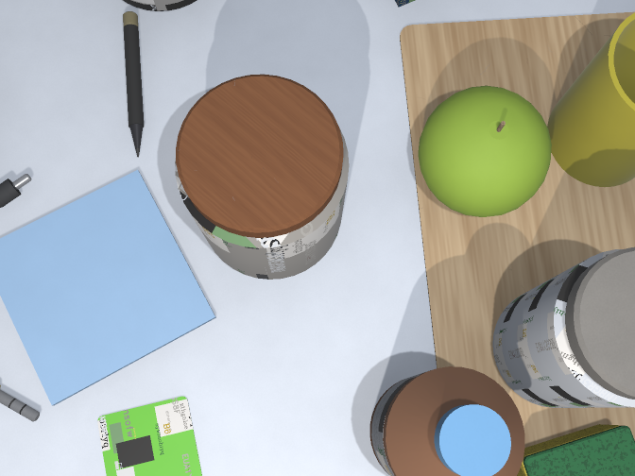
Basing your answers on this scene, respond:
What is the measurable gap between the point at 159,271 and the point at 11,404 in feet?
0.373

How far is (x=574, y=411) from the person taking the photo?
0.441 m

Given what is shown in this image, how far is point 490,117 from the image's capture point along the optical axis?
0.407 metres

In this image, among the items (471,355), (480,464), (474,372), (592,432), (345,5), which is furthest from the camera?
(345,5)

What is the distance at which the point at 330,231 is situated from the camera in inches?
16.12

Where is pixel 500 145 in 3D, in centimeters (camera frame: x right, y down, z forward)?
(10.1, -5.1, 40.4)

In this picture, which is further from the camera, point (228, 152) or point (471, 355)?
point (471, 355)

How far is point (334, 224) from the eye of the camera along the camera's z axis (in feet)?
1.323

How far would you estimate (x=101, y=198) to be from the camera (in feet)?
1.533

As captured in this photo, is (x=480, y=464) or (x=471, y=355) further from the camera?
(x=471, y=355)

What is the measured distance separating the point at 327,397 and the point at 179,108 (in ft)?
0.691

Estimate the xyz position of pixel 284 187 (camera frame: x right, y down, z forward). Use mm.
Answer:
(-16, -24, 353)

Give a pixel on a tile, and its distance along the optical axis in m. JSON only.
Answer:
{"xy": [95, 286], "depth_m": 0.455}

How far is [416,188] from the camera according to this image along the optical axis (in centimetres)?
47.5

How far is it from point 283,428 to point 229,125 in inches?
7.44

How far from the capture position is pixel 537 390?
0.394 meters

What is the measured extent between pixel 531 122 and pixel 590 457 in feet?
0.618

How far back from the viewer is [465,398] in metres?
0.327
